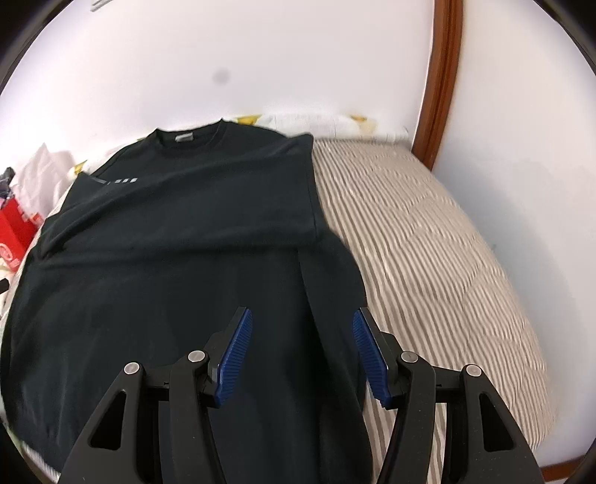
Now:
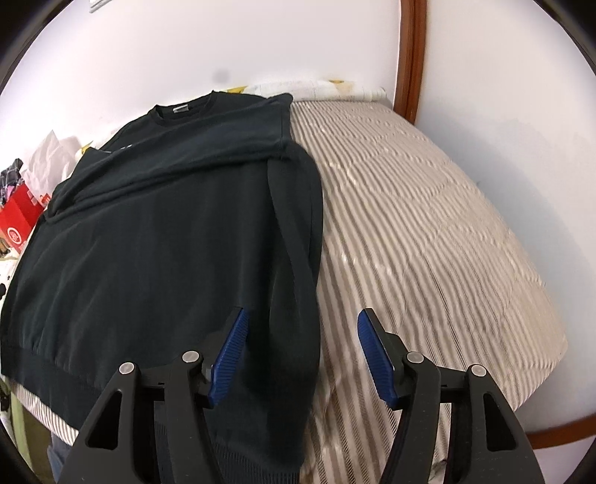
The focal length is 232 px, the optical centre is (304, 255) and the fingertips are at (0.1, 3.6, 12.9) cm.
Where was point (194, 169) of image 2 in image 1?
[208, 250]
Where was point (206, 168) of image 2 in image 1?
[222, 250]
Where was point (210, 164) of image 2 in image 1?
[228, 246]
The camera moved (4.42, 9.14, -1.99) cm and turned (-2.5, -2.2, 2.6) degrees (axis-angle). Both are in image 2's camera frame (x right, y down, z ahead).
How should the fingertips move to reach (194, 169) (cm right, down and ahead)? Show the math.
Match in image 1: (208, 250)
Lens distortion: too large to triangulate
Depth ≈ 23.4 cm
Right of the camera ≈ -12.7 cm
Down from the camera ≈ -9.9 cm
From the fingertips = (right, down, depth) − fingertips = (-12.7, -9.9, 23.4) − (0.1, 3.6, 12.9) = (-12.8, -13.5, 10.5) cm
Is that point where the fingertips would close? no
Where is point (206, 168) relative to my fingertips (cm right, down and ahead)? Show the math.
Match in image 1: (222, 250)
Lens distortion: too large to triangulate
Depth ≈ 23.5 cm
Right of the camera ≈ -11.2 cm
Down from the camera ≈ -9.9 cm
From the fingertips = (right, down, depth) − fingertips = (-11.2, -9.9, 23.5) − (0.1, 3.6, 12.9) = (-11.3, -13.5, 10.6) cm
Is that point where the fingertips would close? no
